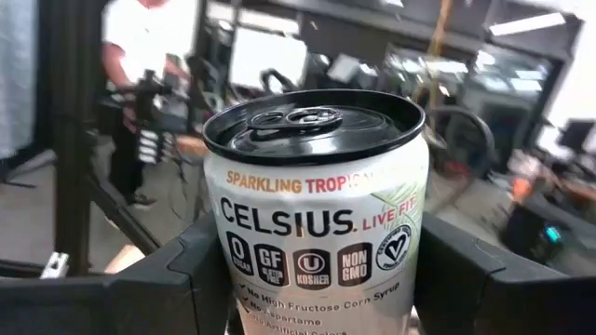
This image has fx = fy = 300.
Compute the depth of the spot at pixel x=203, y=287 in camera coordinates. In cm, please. Roughly 6.9 cm
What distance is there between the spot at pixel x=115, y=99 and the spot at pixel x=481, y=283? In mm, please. Roughly 1621 mm
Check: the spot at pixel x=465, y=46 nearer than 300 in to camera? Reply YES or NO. YES
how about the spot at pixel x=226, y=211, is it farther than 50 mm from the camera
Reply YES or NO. YES
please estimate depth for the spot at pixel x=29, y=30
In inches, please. Roughly 87.9 in
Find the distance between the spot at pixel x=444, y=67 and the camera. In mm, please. Roughly 3781 mm
